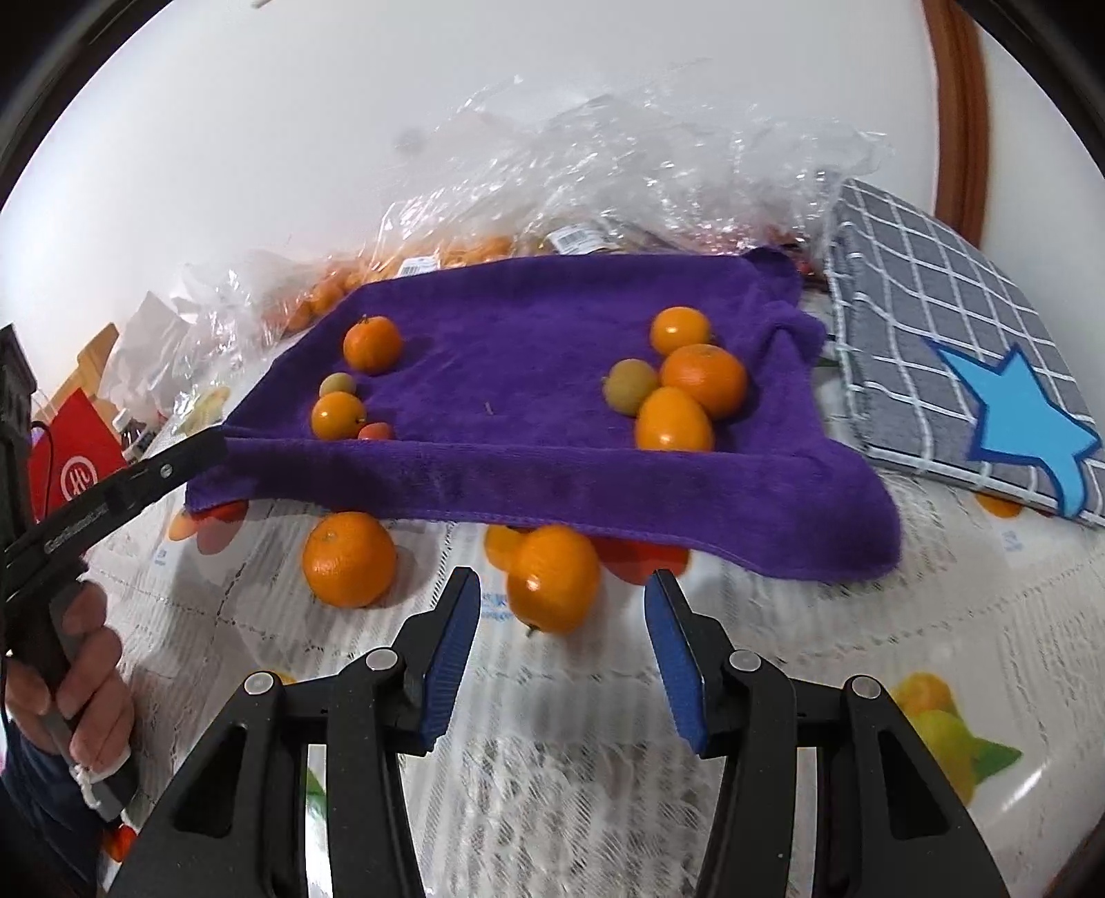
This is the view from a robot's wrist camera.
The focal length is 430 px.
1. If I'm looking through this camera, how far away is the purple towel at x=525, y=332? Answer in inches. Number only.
10.9
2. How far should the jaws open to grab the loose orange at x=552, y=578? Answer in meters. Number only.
0.029
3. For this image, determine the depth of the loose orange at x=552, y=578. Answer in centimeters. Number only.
12.8
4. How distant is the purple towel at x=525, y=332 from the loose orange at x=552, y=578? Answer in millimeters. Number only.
198
